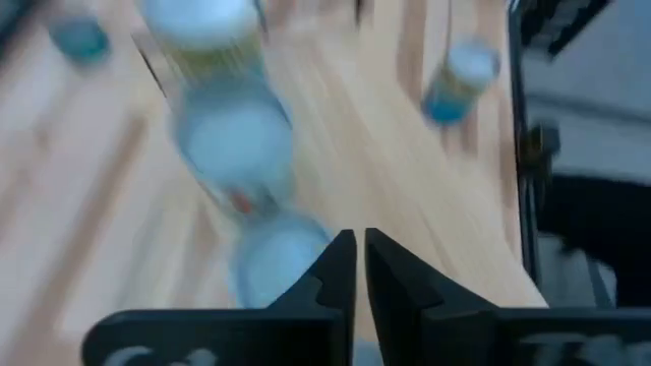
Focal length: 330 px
**what is distance of point (409,352) to the camera
Answer in millimetres.**
~66 millimeters

**what is distance of point (364,313) to the camera
Answer in millimetres.**
~227 millimeters

**what is distance of point (300,44) to the camera
Answer in millimetres.**
~316 millimeters

**what is distance of point (461,52) to the camera
Answer in millimetres.**
~403 millimeters

**what is distance of point (67,141) to the camera
Answer in millimetres.**
~412 millimeters

